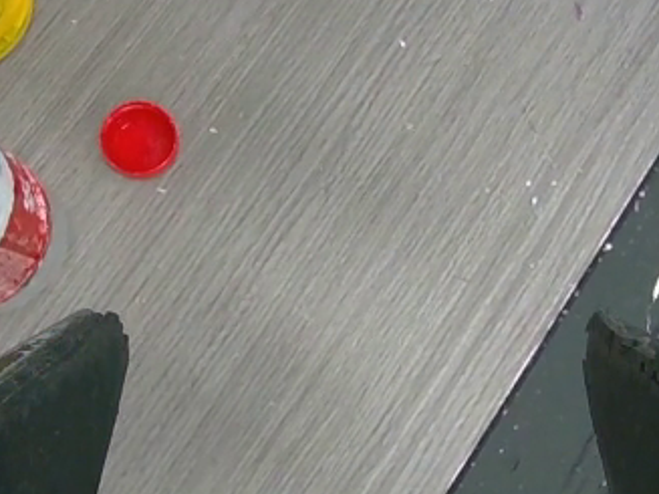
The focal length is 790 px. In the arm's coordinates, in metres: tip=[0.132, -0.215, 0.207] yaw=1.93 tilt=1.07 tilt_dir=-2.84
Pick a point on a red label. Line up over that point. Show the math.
Red label: pixel (17, 259)
Spot straight below the gripper: (308, 362)
Gap right in the picture ~ -0.100 m
Gap up in the picture ~ 0.031 m
Picture right, in the arm's axes = (cos(yaw), sin(yaw)) = (cos(1.93), sin(1.93)) = (-0.352, 0.936)
Picture up, in the arm's axes = (-sin(yaw), cos(yaw)) = (-0.936, -0.352)
Move = gap right * picture right + gap up * picture up = -0.100 * (-0.352, 0.936) + 0.031 * (-0.936, -0.352) = (0.006, -0.105) m
Goal = tip + move = (0.132, -0.215) + (0.006, -0.105) = (0.138, -0.320) m
Length of the move = sqrt(0.006**2 + (-0.105)**2) = 0.105 m
Already lined up (within 0.02 m)? 0.105 >= 0.02, so no
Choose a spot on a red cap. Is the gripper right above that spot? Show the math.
Red cap: pixel (138, 134)
Spot straight below the gripper: (308, 362)
Gap right in the picture ~ -0.074 m
Gap up in the picture ~ 0.095 m
Picture right, in the arm's axes = (cos(yaw), sin(yaw)) = (cos(1.93), sin(1.93)) = (-0.352, 0.936)
Picture up, in the arm's axes = (-sin(yaw), cos(yaw)) = (-0.936, -0.352)
Move = gap right * picture right + gap up * picture up = -0.074 * (-0.352, 0.936) + 0.095 * (-0.936, -0.352) = (-0.063, -0.103) m
Goal = tip + move = (0.132, -0.215) + (-0.063, -0.103) = (0.069, -0.318) m
Length of the move = sqrt((-0.063)**2 + (-0.103)**2) = 0.121 m
Lined up (within 0.02 m)? 0.121 >= 0.02, so no
